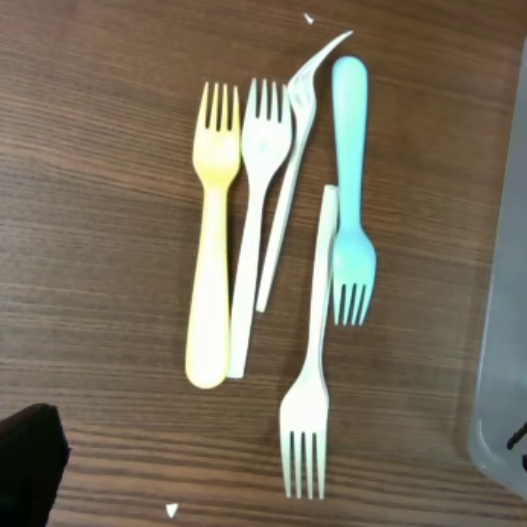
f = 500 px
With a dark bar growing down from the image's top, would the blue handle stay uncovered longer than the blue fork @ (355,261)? No.
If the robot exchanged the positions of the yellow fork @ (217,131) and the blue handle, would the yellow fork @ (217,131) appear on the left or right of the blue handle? Right.
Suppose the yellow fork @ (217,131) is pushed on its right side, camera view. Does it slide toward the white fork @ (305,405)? No.
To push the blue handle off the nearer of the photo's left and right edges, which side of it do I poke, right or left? Left.
